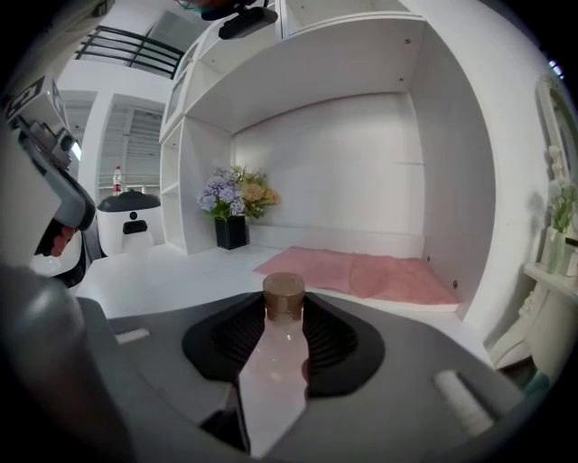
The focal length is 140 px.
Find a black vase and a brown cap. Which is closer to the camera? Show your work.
Black vase: at (231, 231), depth ≈ 47.6 cm
Brown cap: at (284, 289), depth ≈ 9.1 cm
Comparison: 9.1 < 47.6
Closer to the camera: brown cap
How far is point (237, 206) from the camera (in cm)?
37.7
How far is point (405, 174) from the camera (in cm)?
28.6
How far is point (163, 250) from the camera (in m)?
0.46
